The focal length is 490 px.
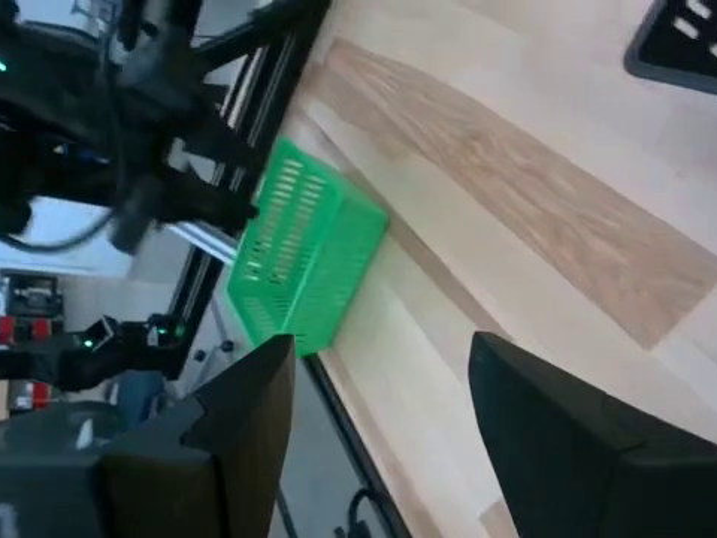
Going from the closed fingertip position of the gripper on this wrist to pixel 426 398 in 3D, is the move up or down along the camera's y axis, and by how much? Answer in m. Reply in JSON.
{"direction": "down", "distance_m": 0.063}

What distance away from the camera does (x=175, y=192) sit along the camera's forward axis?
339mm

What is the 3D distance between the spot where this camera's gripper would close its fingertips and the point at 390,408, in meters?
0.239

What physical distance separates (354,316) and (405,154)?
128 mm

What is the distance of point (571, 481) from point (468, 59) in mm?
296

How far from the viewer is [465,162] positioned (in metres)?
0.304

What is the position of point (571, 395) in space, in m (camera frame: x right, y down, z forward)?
(0.032, 0.019, 0.074)

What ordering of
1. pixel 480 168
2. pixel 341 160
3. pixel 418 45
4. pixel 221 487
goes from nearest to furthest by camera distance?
pixel 221 487 < pixel 480 168 < pixel 418 45 < pixel 341 160

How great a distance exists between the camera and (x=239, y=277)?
0.437 m

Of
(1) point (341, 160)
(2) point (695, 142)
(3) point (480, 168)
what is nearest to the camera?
(2) point (695, 142)

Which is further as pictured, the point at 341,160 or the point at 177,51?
the point at 341,160

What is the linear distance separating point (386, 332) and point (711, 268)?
197mm

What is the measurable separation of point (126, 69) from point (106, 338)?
40.0 cm

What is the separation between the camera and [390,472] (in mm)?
328

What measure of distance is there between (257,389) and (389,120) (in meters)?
0.323

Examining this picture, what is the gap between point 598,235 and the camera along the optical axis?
23.5 cm

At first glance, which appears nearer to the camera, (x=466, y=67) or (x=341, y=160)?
(x=466, y=67)

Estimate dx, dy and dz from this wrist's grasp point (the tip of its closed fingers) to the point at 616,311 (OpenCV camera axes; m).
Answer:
(0.112, 0.000, 0.115)

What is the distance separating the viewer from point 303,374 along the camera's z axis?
0.418 metres

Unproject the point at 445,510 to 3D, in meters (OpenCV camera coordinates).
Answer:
(0.052, 0.144, 0.288)

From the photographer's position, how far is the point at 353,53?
0.417m

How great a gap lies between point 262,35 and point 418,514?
0.432m

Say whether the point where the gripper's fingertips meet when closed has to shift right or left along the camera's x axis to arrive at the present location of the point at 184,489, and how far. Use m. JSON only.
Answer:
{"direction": "left", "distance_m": 0.023}

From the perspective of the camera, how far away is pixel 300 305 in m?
0.349

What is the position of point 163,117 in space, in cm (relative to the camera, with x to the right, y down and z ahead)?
(-13.8, -10.7, 33.3)

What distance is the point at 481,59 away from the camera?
0.302m
